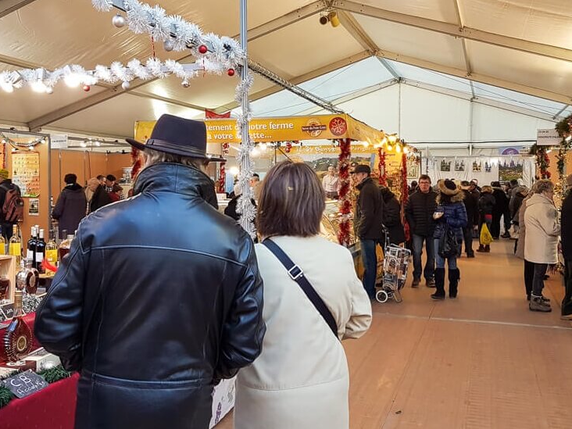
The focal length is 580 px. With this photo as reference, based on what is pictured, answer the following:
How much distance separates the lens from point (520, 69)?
11148 mm

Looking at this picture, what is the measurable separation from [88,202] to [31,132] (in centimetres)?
164

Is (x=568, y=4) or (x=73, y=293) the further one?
(x=568, y=4)

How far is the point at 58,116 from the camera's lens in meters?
10.8

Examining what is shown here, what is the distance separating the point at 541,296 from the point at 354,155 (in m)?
7.10

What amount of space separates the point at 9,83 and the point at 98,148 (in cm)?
1187

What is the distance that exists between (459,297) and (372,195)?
1.85 meters

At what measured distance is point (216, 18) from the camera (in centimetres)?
865

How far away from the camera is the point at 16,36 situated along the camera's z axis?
737 centimetres

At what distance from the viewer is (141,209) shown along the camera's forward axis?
1502 millimetres

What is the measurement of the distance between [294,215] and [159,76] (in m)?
2.79

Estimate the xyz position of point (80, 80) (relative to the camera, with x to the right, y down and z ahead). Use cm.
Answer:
(-154, -100, 423)

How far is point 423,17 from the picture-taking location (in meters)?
9.36

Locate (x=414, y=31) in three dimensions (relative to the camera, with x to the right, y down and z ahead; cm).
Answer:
(230, -329, 1051)

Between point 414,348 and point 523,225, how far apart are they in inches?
169

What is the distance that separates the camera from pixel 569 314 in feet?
21.5

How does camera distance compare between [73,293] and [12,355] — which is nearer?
[73,293]

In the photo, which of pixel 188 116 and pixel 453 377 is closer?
pixel 453 377

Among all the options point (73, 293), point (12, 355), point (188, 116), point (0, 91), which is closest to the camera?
point (73, 293)

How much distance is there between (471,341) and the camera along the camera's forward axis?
5.53m

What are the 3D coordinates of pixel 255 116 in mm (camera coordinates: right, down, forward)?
(-802, -2607, 15259)

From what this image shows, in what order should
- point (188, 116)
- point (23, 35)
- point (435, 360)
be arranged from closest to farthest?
point (435, 360) → point (23, 35) → point (188, 116)

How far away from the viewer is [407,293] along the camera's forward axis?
793 centimetres
